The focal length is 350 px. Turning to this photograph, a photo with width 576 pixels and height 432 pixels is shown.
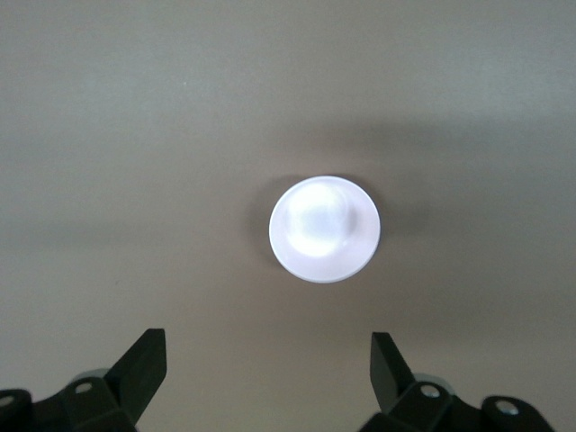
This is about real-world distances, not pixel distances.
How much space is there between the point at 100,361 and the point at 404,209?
437 mm

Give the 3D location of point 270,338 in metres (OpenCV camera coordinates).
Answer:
(-0.026, 0.154, 0.452)

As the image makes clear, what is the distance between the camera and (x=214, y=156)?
38.9 cm

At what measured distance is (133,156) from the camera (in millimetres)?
387

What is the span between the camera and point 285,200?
1.264ft

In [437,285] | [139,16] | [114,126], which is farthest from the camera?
[437,285]

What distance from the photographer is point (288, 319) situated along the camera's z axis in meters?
0.45

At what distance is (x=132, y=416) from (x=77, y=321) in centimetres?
38.8

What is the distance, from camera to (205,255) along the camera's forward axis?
42.0 centimetres

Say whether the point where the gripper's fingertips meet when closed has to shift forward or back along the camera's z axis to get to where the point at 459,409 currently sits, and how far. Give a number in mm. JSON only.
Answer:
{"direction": "back", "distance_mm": 61}

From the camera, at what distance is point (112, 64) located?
36.0 centimetres

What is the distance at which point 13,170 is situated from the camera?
0.39 m

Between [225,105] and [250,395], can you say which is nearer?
[225,105]

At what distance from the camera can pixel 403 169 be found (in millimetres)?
396

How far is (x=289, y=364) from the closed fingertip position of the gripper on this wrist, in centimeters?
32.6

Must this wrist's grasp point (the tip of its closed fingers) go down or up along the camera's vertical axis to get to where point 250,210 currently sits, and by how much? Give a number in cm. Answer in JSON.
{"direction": "up", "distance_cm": 7.4}

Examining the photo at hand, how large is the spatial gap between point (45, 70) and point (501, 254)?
0.56 meters

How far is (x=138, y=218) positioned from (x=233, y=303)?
154 mm

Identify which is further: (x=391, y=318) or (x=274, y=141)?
(x=391, y=318)

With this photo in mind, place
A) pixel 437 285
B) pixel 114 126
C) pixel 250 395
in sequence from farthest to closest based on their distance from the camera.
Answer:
pixel 250 395, pixel 437 285, pixel 114 126

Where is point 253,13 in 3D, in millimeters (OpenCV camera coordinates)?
(-38, -208, 350)

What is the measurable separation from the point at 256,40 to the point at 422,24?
172mm

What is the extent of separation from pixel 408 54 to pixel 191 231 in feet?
1.01

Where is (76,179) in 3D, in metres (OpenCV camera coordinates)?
(-0.244, -0.046, 0.393)

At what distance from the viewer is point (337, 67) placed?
365 millimetres

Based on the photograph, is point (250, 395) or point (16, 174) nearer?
point (16, 174)

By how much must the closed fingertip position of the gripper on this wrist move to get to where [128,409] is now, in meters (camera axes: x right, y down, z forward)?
(-0.046, 0.003, -0.045)
